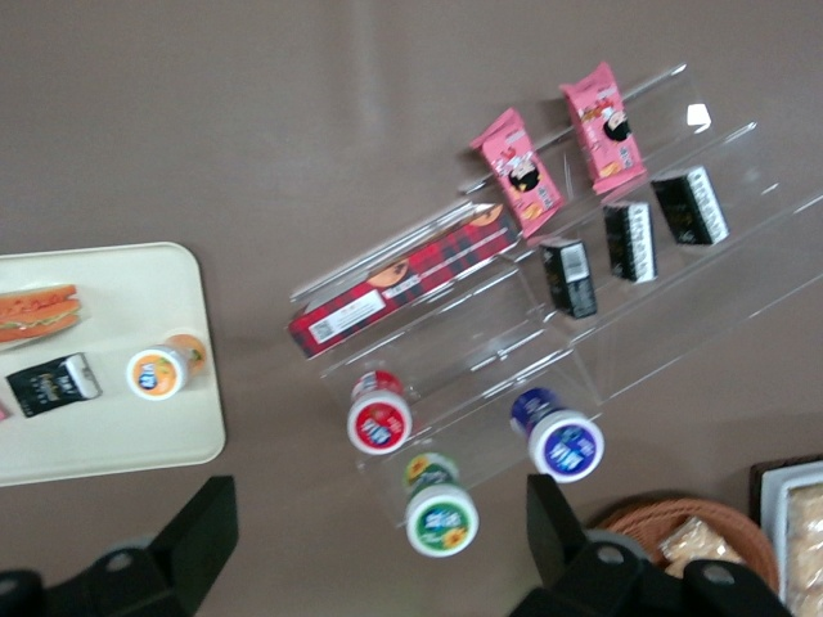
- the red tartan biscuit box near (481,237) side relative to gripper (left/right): right
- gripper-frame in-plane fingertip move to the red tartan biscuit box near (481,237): 7.0 cm right, then 8.0 cm up
